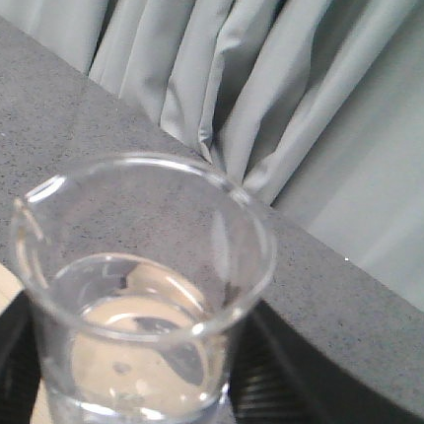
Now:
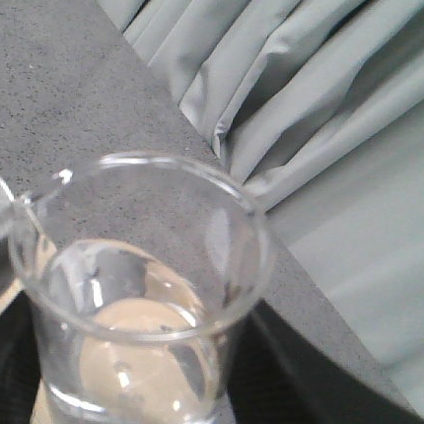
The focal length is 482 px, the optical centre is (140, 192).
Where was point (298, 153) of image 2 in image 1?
[283, 135]
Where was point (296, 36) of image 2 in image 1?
[242, 28]
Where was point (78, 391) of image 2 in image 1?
moved
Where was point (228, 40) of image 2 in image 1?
[184, 51]
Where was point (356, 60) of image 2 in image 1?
[306, 31]
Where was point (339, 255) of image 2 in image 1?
[359, 222]
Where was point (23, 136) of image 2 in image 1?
[8, 201]
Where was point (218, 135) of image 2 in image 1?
[203, 142]
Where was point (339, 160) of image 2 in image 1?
[326, 129]
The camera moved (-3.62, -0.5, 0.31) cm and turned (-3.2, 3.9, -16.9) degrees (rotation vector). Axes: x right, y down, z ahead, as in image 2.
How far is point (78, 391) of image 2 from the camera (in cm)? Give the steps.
Match in image 1: it moved, so can't triangulate
Estimated depth ~ 10.0 cm
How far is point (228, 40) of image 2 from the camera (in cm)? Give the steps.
Match in image 1: (184, 51)
Lens distortion: small
Corrected for the turn = (184, 51) rotated by (3.2, -3.9, 16.9) degrees = (195, 37)
Parallax in x = 195 - 228 = -33 px
Pixels from centre = 195 - 140 = 55 px
Depth = (focal length * move right - pixels from centre * move ahead) / parallax = (482 * (-3.62) - 55 * 0.31) / (-33) = (-1744.84 - 17.05) / (-33) = -1761.89 / (-33) = 53.4 cm
